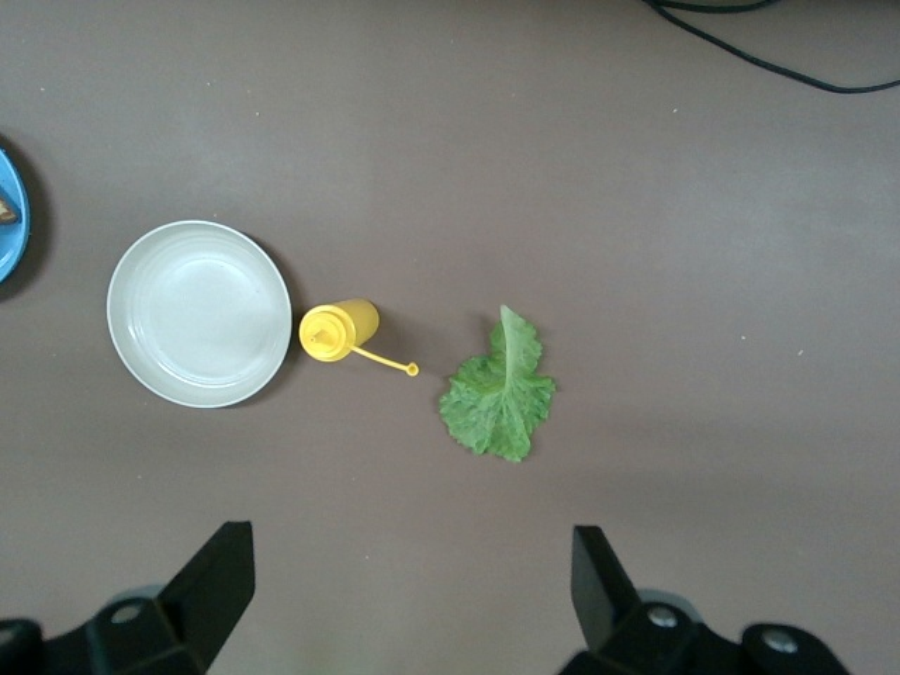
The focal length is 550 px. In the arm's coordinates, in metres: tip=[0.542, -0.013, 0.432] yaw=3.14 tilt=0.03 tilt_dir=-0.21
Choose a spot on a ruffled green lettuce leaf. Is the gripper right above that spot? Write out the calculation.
Ruffled green lettuce leaf: pixel (498, 388)
Where the gripper would land: (451, 351)
Gap right in the picture ≈ 0.050 m
Gap up in the picture ≈ -0.039 m
Picture right, in the arm's axes = (cos(yaw), sin(yaw)) = (cos(3.14), sin(3.14)) = (-1.000, 0.002)
Picture up, in the arm's axes = (-sin(yaw), cos(yaw)) = (-0.002, -1.000)
Move = gap right × picture right + gap up × picture up = 0.050 × (-1.000, 0.002) + (-0.039) × (-0.002, -1.000) = (-0.050, 0.039) m
Goal = tip + move = (0.542, -0.013) + (-0.050, 0.039) = (0.492, 0.026) m
Distance to move = √((-0.050)² + 0.039²) = 0.063 m
Lined up (within 0.02 m)? 0.063 ≥ 0.02, so no
